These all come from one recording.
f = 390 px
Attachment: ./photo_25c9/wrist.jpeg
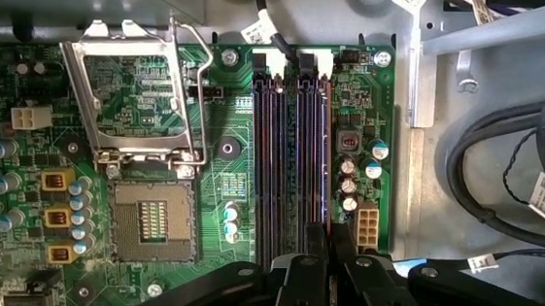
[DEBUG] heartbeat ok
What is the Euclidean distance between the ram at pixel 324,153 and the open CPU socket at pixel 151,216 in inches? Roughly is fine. about 4 in
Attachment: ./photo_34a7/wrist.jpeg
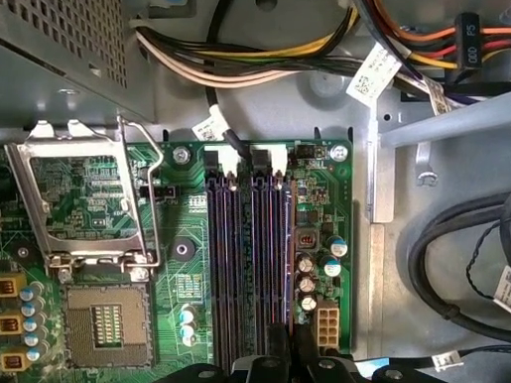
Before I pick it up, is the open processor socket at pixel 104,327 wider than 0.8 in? yes
